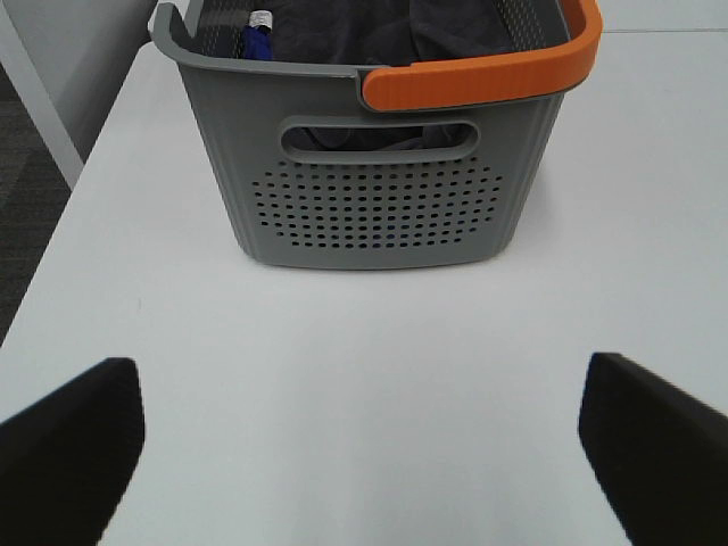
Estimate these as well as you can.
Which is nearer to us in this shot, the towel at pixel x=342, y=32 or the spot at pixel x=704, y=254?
spot at pixel x=704, y=254
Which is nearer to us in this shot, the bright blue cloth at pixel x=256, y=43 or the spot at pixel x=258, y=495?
spot at pixel x=258, y=495
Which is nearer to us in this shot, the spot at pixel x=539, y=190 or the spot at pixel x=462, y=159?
spot at pixel x=462, y=159
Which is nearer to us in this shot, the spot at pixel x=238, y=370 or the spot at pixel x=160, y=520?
spot at pixel x=160, y=520
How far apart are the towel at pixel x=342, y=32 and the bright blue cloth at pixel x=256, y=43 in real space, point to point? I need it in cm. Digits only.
9.0
